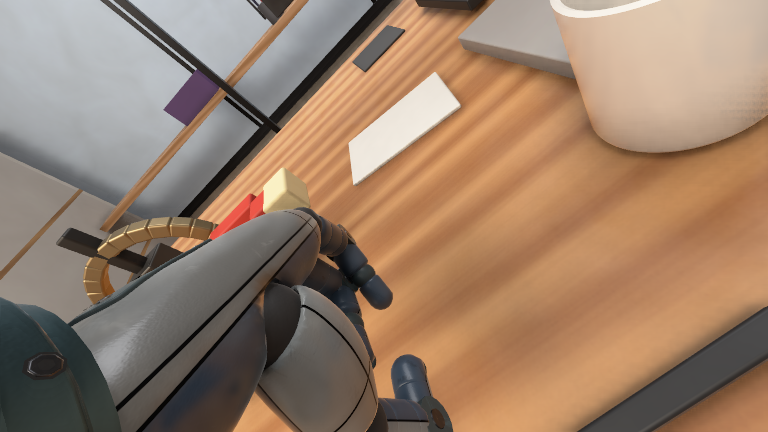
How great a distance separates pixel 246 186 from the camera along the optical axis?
2.171 feet

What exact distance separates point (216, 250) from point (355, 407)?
0.184 feet

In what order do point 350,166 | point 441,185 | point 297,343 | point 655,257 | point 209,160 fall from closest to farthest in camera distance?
point 297,343 → point 655,257 → point 441,185 → point 350,166 → point 209,160

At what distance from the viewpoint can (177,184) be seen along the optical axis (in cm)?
234.3

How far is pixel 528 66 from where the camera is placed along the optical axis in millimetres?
287

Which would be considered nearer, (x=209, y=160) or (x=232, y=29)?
(x=232, y=29)

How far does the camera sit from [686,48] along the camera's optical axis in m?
0.126

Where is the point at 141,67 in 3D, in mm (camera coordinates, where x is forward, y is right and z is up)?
(1891, -1491, 913)

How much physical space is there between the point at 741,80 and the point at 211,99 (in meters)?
1.954

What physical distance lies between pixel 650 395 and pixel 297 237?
152mm

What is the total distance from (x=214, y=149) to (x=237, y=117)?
1.003ft

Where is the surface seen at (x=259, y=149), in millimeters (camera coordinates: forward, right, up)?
(2441, -988, 528)

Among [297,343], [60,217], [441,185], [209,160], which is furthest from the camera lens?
[209,160]

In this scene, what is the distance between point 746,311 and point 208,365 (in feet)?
0.634

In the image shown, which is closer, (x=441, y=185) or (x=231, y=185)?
(x=441, y=185)

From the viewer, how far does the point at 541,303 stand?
0.576ft

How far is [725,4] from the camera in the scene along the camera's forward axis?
0.367 ft

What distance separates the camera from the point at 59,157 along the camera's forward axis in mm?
2022

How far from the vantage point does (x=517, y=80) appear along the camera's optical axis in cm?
28.9

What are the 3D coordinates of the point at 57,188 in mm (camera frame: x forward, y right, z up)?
(1834, -1946, 164)

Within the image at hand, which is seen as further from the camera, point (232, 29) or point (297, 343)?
point (232, 29)

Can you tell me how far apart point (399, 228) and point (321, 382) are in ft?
0.694

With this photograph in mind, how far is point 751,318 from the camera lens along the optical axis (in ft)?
0.385
